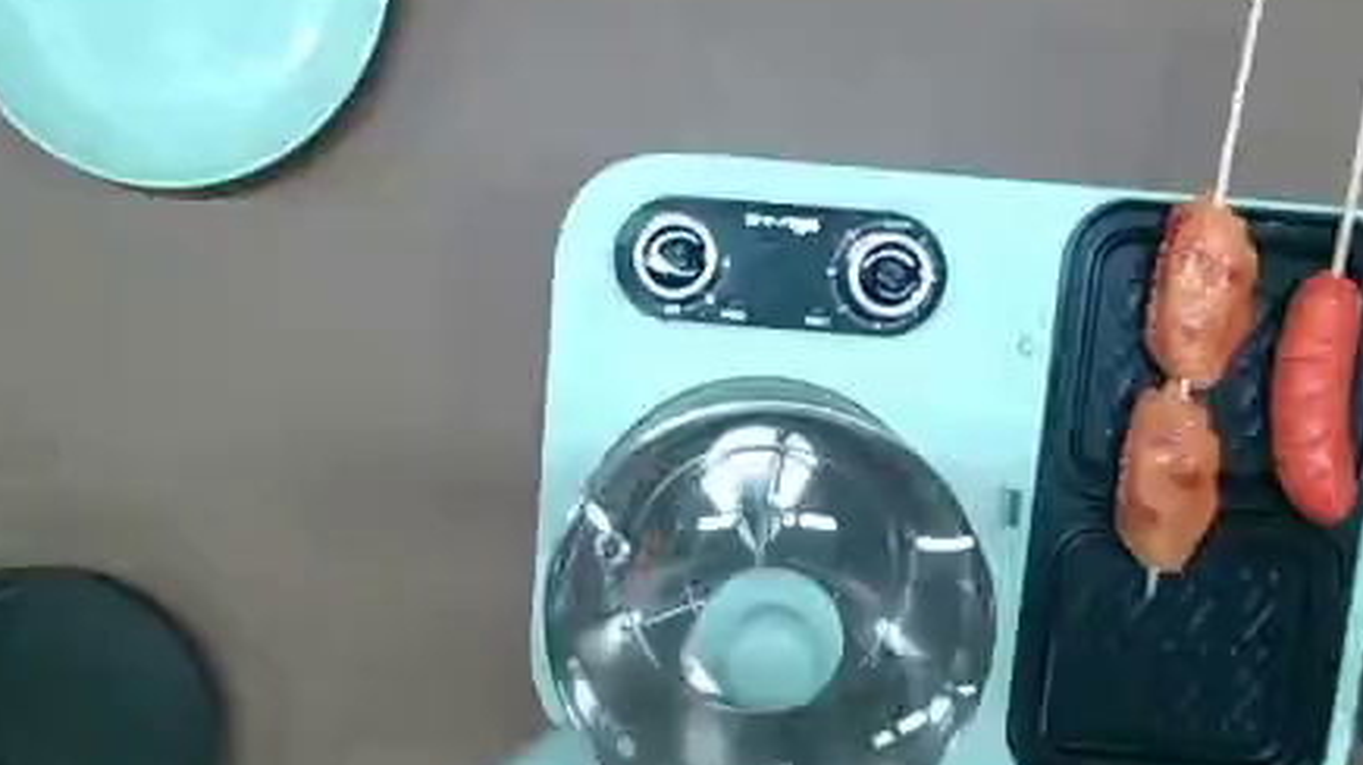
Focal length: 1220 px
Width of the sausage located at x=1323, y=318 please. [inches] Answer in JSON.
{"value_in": 1.2}

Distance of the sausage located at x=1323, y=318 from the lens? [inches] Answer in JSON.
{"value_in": 18.9}

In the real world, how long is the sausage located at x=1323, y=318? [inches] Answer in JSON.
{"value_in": 3.9}

